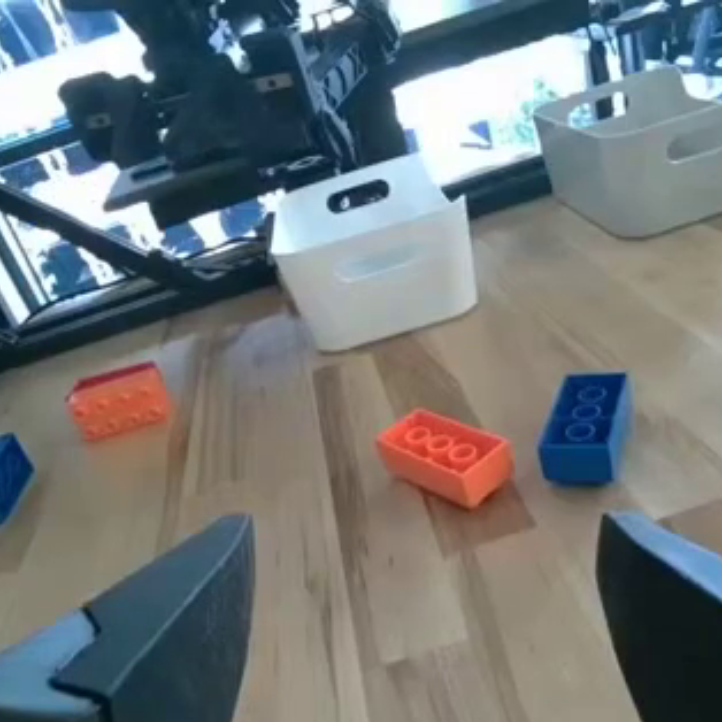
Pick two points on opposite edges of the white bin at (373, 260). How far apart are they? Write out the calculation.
True size: about 13.1 cm
Edge pixels: (282, 280), (467, 225)
Size in the image = sqrt((467 - 282)^2 + (280 - 225)^2) = 193 px
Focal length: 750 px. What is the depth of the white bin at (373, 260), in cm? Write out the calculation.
Distance = focal length * true size / size in the image = 750 * 13.1 / 193 = 50.9 cm
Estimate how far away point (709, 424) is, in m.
0.356
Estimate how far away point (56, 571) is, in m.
0.404
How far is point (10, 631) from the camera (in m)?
0.370
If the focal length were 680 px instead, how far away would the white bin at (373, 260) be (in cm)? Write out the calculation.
Distance = focal length * true size / size in the image = 680 * 13.1 / 193 = 46.2 cm
